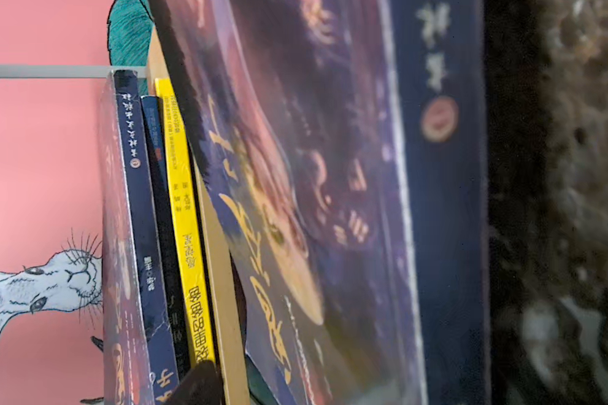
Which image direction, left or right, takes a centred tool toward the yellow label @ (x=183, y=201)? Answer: left
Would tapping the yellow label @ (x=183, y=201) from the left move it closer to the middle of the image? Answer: yes
